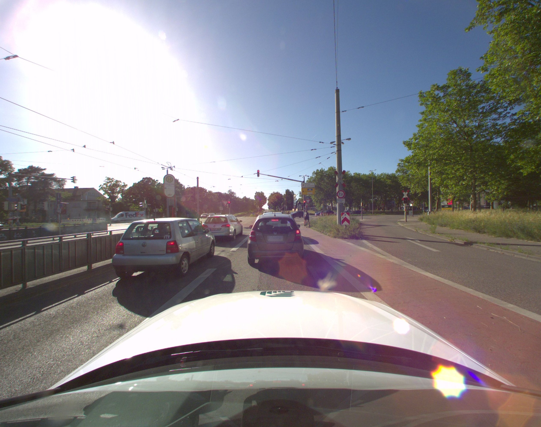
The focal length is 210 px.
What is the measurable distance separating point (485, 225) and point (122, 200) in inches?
2829

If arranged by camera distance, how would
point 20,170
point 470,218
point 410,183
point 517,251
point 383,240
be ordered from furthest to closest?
1. point 20,170
2. point 410,183
3. point 470,218
4. point 383,240
5. point 517,251

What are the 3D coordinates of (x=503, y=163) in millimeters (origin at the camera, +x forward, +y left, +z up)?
(17909, -20623, 4339)

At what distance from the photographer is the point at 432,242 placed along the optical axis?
10.0m

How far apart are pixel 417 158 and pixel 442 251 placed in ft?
57.2

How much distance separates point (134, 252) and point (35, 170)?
93.6 m

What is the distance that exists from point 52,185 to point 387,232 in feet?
278

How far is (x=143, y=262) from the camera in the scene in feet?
15.9

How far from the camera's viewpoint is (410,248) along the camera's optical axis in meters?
8.52

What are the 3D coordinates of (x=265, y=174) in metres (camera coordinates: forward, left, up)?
(27.62, 0.65, 5.09)

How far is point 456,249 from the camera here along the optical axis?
8150 millimetres

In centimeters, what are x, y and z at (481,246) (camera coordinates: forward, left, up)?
(867, -901, -138)

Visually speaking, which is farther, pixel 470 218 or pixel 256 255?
pixel 470 218

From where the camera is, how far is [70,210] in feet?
216

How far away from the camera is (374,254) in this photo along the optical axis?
24.0 ft

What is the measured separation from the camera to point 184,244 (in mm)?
5199

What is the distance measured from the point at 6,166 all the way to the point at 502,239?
99.6m

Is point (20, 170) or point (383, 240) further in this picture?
point (20, 170)

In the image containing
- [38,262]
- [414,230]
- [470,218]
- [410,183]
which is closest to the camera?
[38,262]

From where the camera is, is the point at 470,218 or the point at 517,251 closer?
the point at 517,251

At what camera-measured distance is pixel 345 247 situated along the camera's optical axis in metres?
8.94

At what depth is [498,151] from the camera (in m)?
17.1

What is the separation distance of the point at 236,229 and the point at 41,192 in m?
84.8
